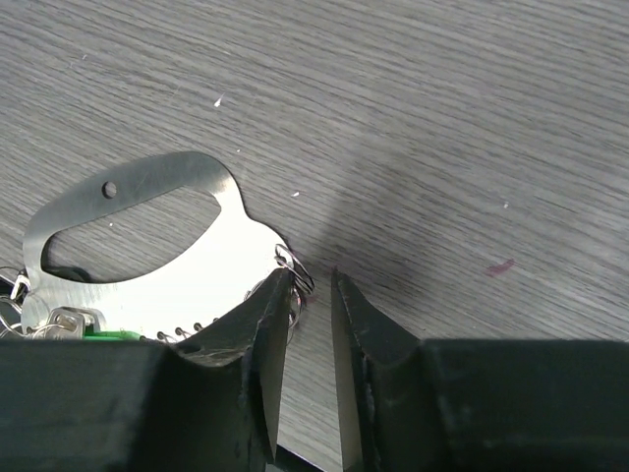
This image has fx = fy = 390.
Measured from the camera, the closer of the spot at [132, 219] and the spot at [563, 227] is the spot at [563, 227].
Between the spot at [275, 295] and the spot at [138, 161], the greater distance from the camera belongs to the spot at [138, 161].
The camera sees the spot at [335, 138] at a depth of 144 mm.
